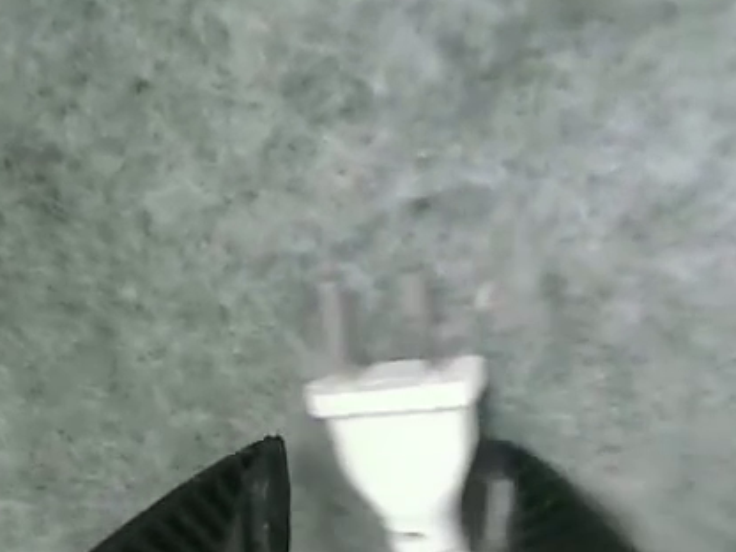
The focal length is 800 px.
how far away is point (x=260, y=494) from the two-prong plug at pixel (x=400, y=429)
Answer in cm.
As the crow flies, the two-prong plug at pixel (x=400, y=429) to point (x=260, y=494) is 2.3 centimeters.
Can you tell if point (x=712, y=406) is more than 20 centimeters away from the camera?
no
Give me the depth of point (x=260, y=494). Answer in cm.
In camera coordinates, point (x=260, y=494) has a depth of 11.4 centimeters.
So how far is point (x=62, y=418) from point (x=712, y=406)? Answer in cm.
Measured point to point, point (x=62, y=418) and point (x=712, y=406) are 10.8 centimeters apart.
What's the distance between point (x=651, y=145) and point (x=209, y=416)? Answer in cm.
The 3D distance between point (x=651, y=145) and point (x=209, y=416) comes to 8.1 centimeters.
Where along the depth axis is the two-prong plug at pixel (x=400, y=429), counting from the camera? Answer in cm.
The scene depth at the two-prong plug at pixel (x=400, y=429) is 11.9 centimeters.
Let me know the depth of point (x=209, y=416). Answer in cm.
Measured from the camera, point (x=209, y=416) is 13.5 centimeters away.
